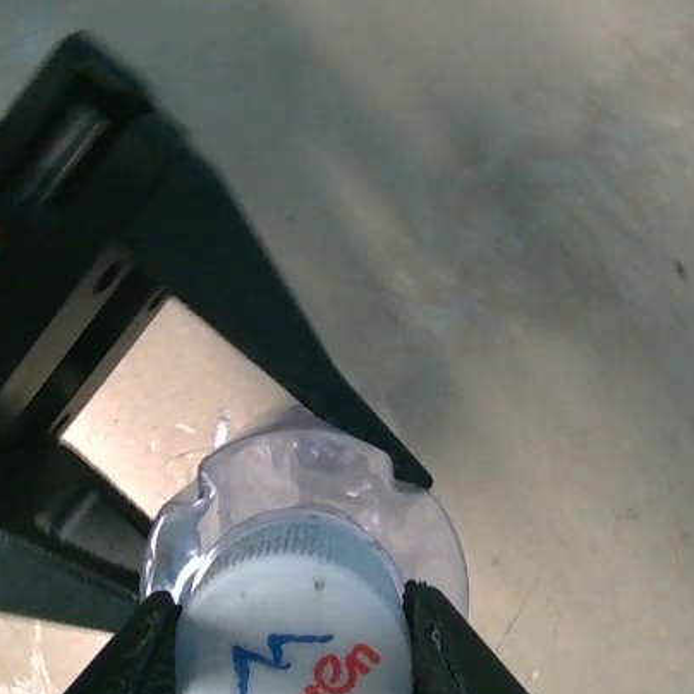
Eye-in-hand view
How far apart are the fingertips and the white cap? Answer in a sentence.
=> The gap is 1 cm.
